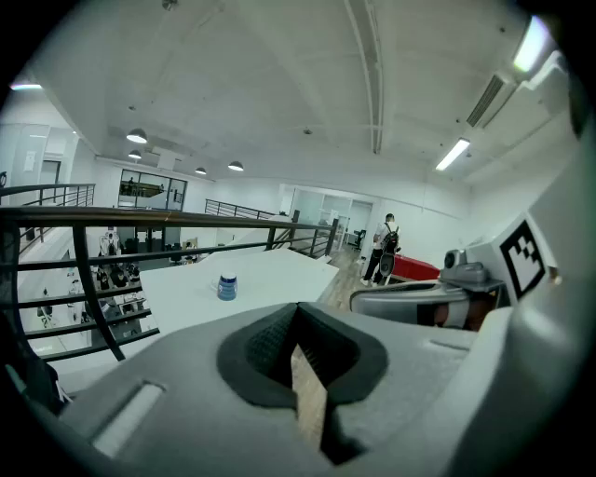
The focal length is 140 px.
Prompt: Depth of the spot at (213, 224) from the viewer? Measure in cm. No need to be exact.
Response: I'd estimate 83 centimeters.

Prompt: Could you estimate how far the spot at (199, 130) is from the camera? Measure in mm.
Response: It's about 3340 millimeters away.

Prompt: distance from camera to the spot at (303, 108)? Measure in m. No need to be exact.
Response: Its depth is about 2.46 meters.

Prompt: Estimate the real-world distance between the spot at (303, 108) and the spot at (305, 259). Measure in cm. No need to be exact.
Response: Just about 324 centimeters.

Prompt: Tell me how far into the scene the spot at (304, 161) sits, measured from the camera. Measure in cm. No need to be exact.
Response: I'd say 434 centimeters.

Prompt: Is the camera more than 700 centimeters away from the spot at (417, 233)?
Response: No

